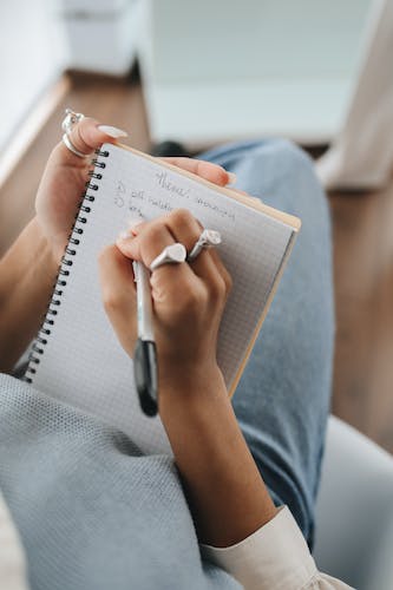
Q1. Now determine: the blue jeans or the notebook spiral binding, which is farther from the camera? Answer in a sentence.
A1. Out of the blue jeans and the notebook spiral binding, the one further from the camera is the blue jeans.

Q2. Given the point at [285, 177] and the pen near [145, 343], return the one closer to the camera. Answer in a sentence.
A2. From the camera's viewpoint, the closer of the point at [285, 177] and the pen near [145, 343] is the pen near [145, 343].

Q3. Looking at this photo, what's the depth of the silver ring near [67, 130]? Answer in a sentence.
A3. The silver ring near [67, 130] sits 52.3 cm from the camera.

Q4. Report the depth value at the point at [190, 313]. Answer in a sentence.
A4. The camera's distance to the point at [190, 313] comes out to 49.5 cm.

Q5. What depth does the camera see the point at [200, 250] at? Answer in a sentence.
A5. The camera is separated from the point at [200, 250] by 51.2 cm.

Q6. I'd like the distance from the camera to the point at [158, 495]. Answer in a sentence.
A6. The camera is separated from the point at [158, 495] by 53.3 cm.

Q7. Between the notebook spiral binding near [65, 268] and the silver ring near [67, 130], what's the distance? Answer in a sentence.
A7. A straight line from the notebook spiral binding near [65, 268] to the silver ring near [67, 130] would be 9.6 cm long.

